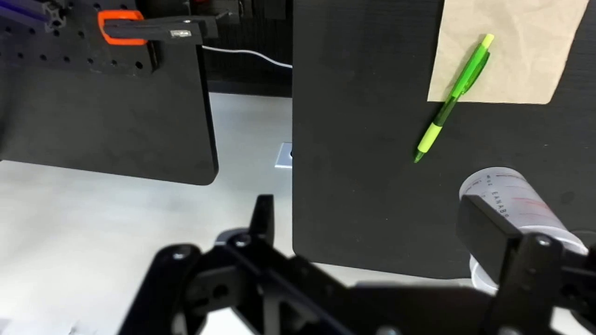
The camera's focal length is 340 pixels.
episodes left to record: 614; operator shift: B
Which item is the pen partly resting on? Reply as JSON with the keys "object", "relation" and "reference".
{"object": "pen", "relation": "partly on", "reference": "brown paper"}
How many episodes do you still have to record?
I have 614 episodes left to record.
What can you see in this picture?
From above, I see my dark gripper over a black tabletop with a green pen, a piece of brown paper and a white cylindrical container lying on its side, with an orange-and-black clamp on another black surface to the left.
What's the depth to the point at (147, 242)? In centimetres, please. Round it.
Close to 66 cm.
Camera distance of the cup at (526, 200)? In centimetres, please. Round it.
30 cm, roughly.
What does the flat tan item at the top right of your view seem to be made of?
Brown paper
